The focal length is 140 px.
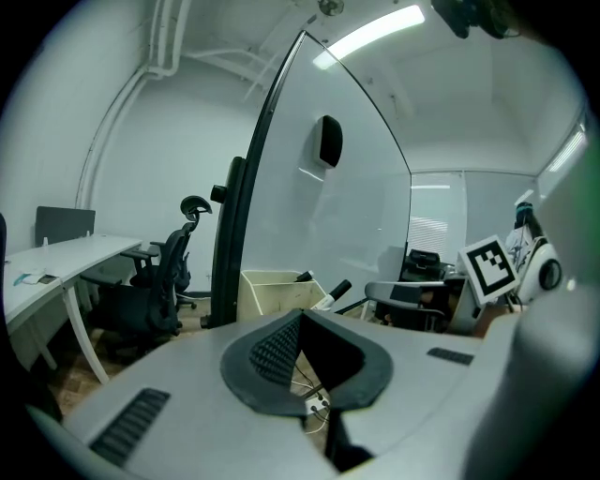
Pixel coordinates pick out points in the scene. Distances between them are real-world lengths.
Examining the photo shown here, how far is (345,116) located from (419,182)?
7.861 feet

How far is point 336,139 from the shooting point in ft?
0.852

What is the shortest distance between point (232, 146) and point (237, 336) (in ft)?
7.486

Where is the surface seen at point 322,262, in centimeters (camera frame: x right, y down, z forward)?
(5.3, 5.4, 32.9)

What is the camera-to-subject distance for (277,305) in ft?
0.660

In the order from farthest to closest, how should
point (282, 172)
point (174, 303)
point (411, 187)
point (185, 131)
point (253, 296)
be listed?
point (185, 131) > point (411, 187) > point (174, 303) > point (282, 172) > point (253, 296)

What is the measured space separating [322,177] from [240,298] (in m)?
0.284

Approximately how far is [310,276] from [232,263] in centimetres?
13.4

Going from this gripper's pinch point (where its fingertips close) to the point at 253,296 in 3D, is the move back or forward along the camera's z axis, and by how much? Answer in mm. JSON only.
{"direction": "forward", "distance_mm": 49}

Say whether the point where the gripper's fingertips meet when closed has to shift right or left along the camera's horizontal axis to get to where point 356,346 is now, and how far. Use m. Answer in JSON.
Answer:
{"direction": "right", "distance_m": 0.020}

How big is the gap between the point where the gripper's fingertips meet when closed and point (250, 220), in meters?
0.156

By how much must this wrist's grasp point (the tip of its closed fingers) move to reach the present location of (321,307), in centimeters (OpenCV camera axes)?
(2.4, 4.7, 8.6)

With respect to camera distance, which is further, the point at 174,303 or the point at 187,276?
the point at 187,276

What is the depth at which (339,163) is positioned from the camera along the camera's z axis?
328 mm

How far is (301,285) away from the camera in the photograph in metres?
0.228

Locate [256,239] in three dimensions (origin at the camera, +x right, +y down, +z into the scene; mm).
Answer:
(-69, -1, 222)

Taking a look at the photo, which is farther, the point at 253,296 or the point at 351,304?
the point at 351,304

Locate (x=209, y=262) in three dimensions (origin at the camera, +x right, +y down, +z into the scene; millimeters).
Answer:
(-1229, 302, 1739)

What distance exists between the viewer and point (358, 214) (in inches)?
16.12

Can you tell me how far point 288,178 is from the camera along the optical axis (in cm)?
24.3

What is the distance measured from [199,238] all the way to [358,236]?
1.906m

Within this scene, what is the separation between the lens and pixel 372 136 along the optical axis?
44.3cm

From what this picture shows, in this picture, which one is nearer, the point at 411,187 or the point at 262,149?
the point at 262,149

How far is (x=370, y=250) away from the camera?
1.640 ft

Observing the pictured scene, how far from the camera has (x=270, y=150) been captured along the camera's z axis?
8.42 inches

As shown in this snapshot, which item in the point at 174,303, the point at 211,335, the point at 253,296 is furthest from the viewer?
the point at 174,303

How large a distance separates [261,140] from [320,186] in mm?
150
